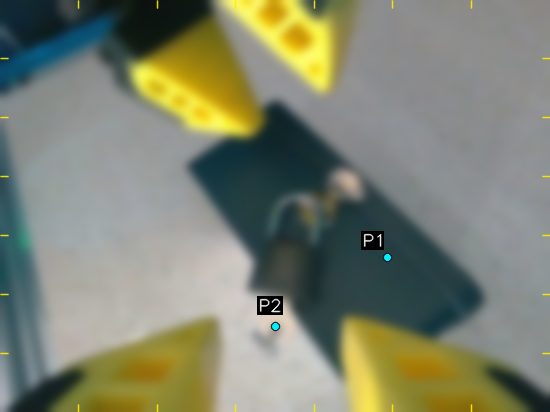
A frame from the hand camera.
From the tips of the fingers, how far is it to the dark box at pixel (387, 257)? Approx. 9.1 cm.
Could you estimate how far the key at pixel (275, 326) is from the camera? Approx. 15.8 cm.
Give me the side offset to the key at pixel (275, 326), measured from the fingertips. Left: 0.2 cm.
